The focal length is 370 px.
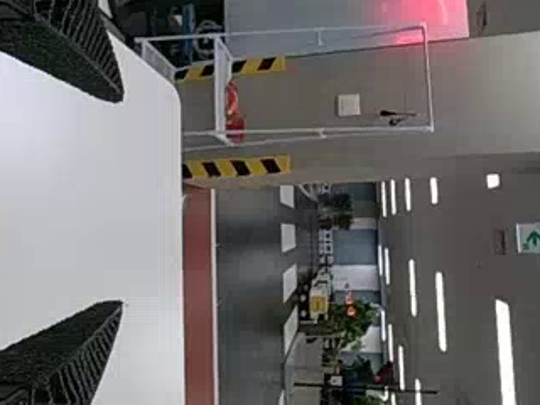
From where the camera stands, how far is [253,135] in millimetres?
2255

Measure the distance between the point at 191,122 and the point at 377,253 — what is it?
1034.1cm

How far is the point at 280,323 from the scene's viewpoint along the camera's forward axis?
6.243 m

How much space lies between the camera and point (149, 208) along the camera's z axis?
561 millimetres

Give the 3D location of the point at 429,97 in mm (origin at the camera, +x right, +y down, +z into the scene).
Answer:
(822, -544, 1870)

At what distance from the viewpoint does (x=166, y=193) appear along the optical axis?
616 millimetres

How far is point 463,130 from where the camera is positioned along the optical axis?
202.3 centimetres

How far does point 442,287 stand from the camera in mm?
6102

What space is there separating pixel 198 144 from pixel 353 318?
805.3cm

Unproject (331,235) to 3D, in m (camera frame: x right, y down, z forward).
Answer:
(2.006, 1.074, 11.948)

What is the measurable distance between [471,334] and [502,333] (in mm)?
1171

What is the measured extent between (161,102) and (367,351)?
38.200ft

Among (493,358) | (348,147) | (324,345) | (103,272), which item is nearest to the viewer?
(103,272)

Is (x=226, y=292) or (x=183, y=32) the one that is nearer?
(x=183, y=32)

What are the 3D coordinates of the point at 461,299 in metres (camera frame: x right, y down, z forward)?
(2.727, 1.384, 5.167)

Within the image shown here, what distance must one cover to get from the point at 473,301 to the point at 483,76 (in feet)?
11.939

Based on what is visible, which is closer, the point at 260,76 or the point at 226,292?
the point at 260,76

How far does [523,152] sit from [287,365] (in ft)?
18.049

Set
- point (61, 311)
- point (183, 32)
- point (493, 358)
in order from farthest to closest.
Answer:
point (493, 358), point (183, 32), point (61, 311)

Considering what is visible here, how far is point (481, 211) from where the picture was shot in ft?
14.021

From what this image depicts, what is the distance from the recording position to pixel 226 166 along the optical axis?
7.545ft

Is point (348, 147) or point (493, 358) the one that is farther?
point (493, 358)

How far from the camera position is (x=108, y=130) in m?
0.468
